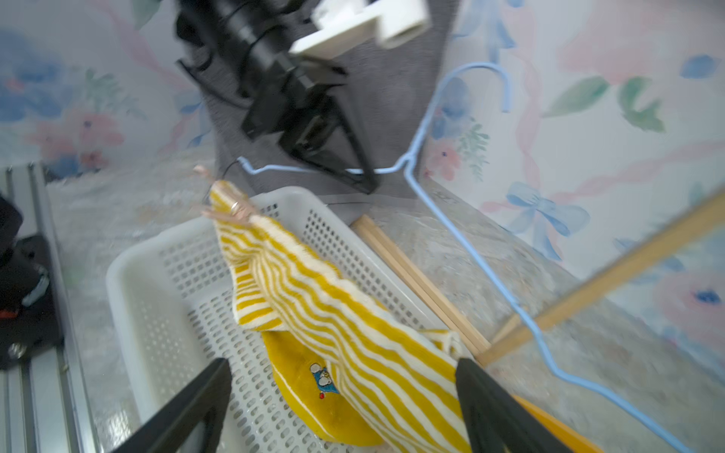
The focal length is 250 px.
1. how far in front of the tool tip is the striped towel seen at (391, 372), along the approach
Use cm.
5.6 cm
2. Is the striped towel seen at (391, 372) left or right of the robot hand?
right
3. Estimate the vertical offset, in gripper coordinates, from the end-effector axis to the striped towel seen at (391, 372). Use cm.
down by 7.9 cm
